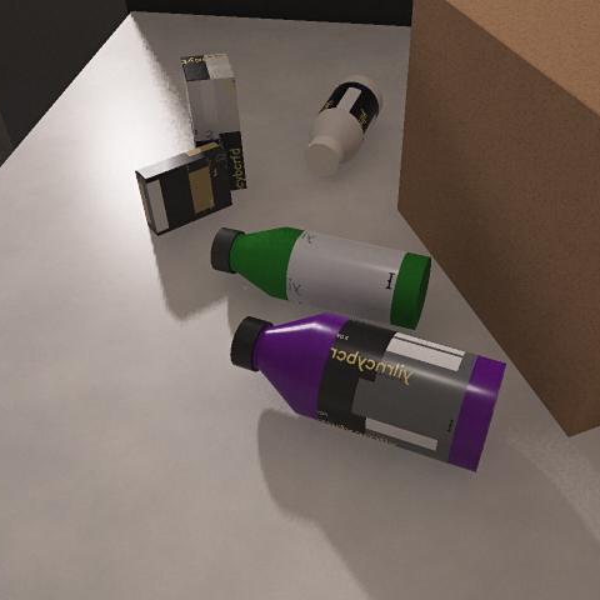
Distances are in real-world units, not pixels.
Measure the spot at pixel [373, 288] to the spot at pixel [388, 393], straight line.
94 mm
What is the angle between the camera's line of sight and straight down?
47°
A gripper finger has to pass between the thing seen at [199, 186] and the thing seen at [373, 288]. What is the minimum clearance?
61 mm
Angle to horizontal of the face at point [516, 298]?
90°
